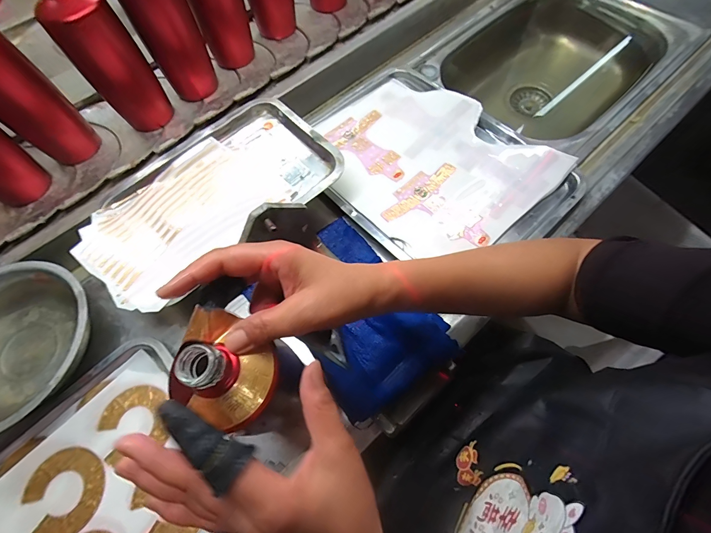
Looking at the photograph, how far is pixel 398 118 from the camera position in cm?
54.2

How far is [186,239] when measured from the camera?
0.422 metres

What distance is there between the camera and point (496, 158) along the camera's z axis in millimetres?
508

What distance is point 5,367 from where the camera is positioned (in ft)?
1.324

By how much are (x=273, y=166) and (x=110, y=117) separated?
33.2cm

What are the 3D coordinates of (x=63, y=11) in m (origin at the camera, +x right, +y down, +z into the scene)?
(-0.353, -0.309, 0.400)

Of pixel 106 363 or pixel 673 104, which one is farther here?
pixel 673 104

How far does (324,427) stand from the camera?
218mm

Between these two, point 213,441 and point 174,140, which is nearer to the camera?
point 213,441

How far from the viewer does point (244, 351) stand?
225 mm

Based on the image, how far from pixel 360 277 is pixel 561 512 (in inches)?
7.50

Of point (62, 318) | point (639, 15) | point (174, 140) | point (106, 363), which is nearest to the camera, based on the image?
point (106, 363)

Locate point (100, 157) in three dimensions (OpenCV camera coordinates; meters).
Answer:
(-0.403, -0.173, 0.523)

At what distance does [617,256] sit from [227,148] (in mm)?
488

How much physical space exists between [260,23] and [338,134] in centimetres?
29.1

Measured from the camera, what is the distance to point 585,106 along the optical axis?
77.5 centimetres

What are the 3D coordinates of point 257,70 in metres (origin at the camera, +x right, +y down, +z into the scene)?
(-0.176, -0.351, 0.593)

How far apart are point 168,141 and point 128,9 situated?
17.0 cm

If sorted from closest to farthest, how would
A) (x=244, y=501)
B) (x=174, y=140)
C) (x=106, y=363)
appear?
(x=244, y=501)
(x=106, y=363)
(x=174, y=140)

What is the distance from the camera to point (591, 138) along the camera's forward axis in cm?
52.8

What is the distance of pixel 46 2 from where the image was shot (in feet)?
1.288

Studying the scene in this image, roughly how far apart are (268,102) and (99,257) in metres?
0.315

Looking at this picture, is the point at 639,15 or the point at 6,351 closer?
the point at 6,351
